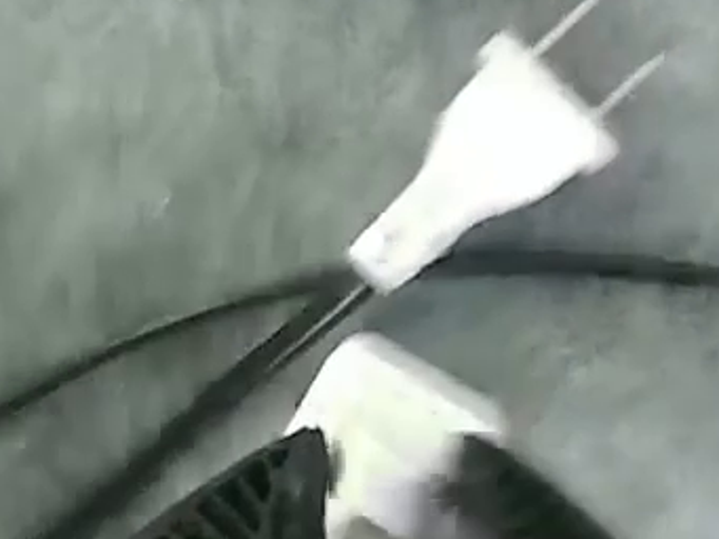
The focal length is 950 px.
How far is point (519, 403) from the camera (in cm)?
15.2
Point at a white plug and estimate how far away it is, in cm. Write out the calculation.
Location: (515, 135)
Edges: (464, 88), (531, 203)
Size in pixels = √((531 - 464)² + (203 - 88)²) = 133 px
Real size ≈ 1.9 cm
Distance = focal length × real size / size in pixels = 950 × 1.9 / 133 = 13.6 cm
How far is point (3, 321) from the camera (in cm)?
15.6
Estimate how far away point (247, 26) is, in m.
0.145
